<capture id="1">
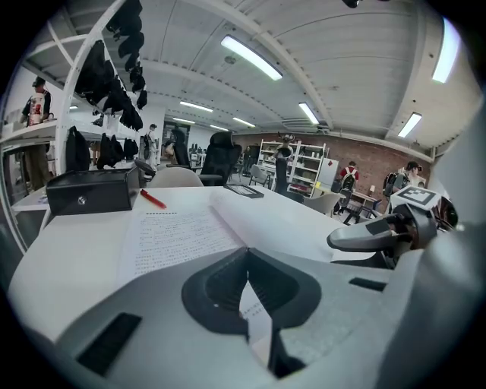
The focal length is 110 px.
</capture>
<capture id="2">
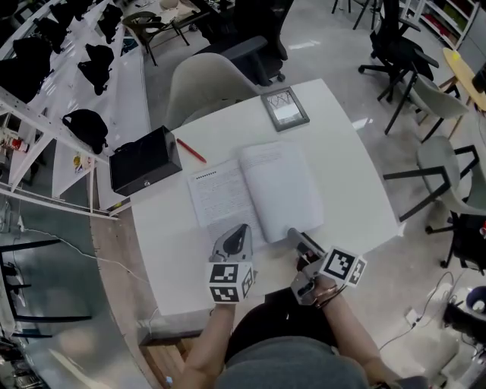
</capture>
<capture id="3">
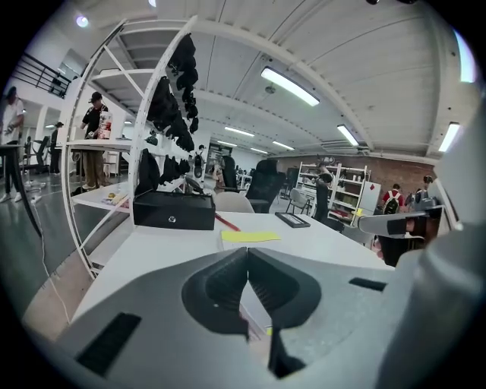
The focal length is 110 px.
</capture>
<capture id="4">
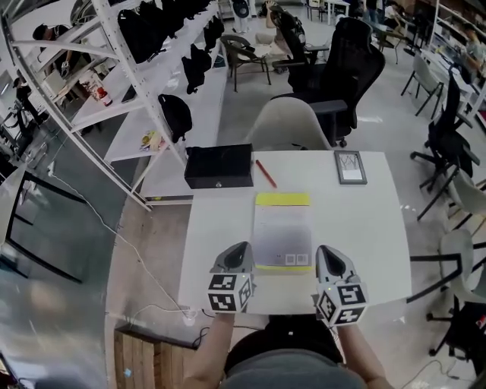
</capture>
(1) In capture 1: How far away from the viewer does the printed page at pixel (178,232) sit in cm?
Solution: 18.2
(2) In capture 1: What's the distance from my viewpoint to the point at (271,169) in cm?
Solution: 276.9
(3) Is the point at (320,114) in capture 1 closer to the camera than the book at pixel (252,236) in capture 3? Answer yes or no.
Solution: No.
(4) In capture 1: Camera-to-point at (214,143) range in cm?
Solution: 116.2
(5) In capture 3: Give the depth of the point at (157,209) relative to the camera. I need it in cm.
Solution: 26.1
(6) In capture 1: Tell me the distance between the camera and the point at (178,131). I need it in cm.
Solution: 108.4
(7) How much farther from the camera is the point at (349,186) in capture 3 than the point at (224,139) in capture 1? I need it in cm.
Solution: 215.3
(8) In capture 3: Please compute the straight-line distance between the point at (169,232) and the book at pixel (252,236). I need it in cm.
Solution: 22.8
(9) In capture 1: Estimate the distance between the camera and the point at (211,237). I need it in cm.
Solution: 19.2
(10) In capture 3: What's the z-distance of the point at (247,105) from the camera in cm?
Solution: 274.3
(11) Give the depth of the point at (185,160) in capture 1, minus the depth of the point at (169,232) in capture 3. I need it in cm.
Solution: 89.5
